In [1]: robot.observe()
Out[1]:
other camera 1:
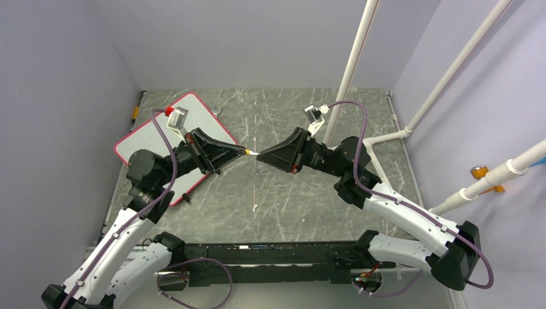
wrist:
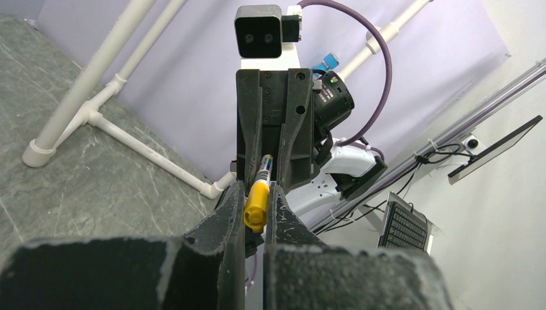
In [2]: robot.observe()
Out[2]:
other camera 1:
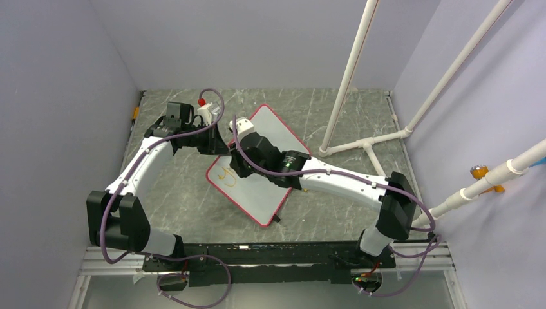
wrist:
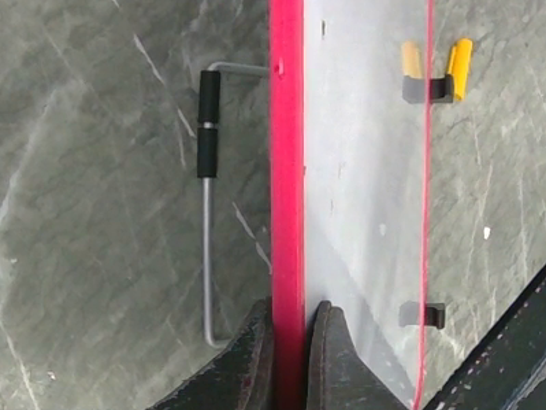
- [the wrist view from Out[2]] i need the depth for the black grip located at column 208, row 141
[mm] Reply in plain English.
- The depth of the black grip located at column 208, row 141 is 317 millimetres.
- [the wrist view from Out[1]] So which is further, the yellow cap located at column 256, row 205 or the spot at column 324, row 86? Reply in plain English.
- Given the yellow cap located at column 256, row 205 and the spot at column 324, row 86, the farther one from the lens is the spot at column 324, row 86.
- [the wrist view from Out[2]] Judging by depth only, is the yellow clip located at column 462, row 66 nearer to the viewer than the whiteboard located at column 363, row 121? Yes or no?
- No.
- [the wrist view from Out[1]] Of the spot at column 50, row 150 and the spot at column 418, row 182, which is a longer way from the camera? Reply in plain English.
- Ranking the spot at column 50, row 150 and the spot at column 418, row 182 by depth, the farther comes out as the spot at column 418, row 182.
